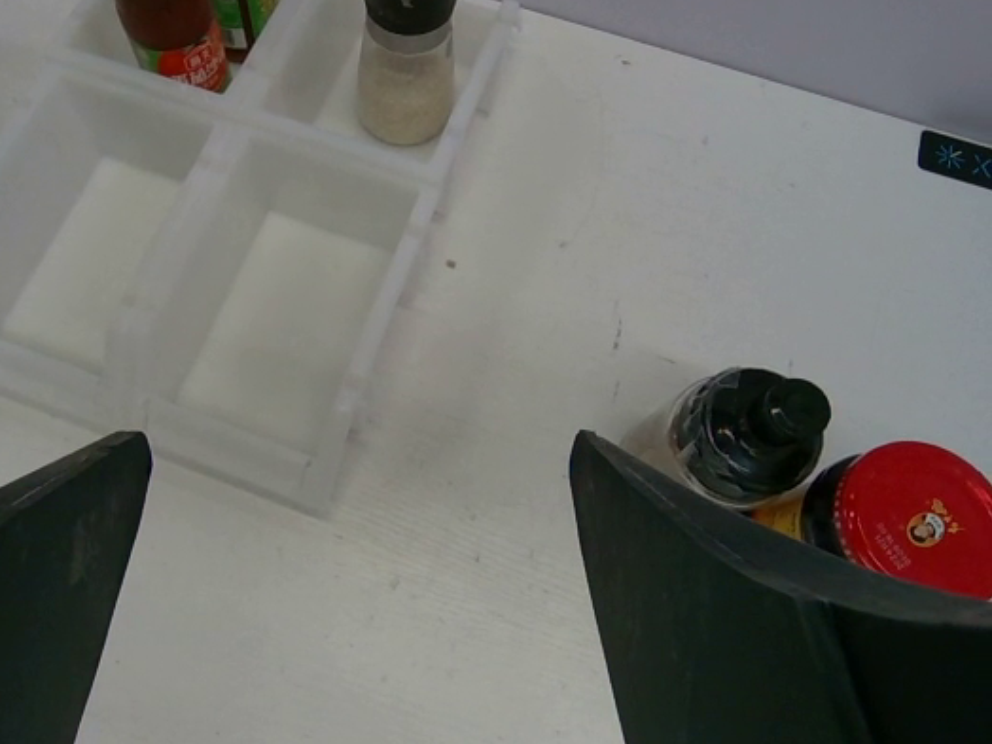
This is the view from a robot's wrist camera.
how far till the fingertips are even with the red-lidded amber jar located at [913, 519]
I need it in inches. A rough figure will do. 2
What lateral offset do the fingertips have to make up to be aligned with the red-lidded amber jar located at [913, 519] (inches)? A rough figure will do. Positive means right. 8
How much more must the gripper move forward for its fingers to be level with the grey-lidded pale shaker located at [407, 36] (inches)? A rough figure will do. 13
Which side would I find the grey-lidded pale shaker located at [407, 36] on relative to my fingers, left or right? right
